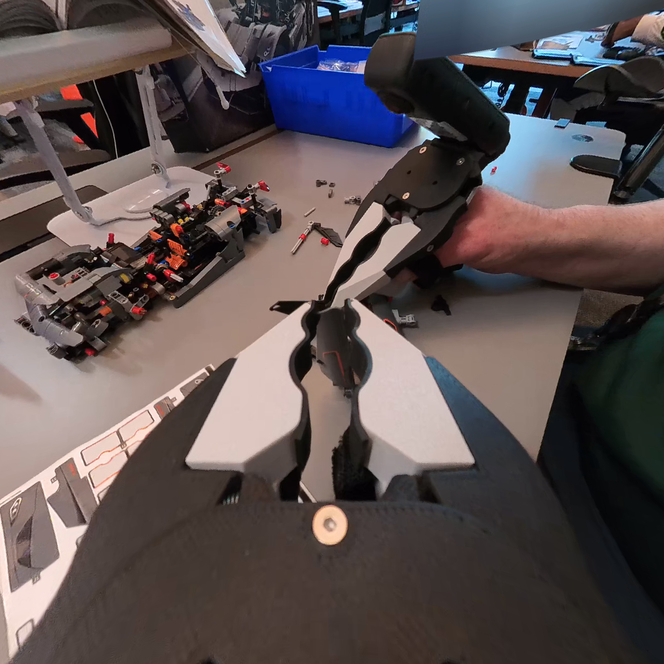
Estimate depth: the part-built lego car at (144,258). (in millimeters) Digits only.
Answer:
273
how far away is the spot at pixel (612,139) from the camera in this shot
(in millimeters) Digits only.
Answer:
515
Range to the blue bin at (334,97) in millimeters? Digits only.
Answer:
496
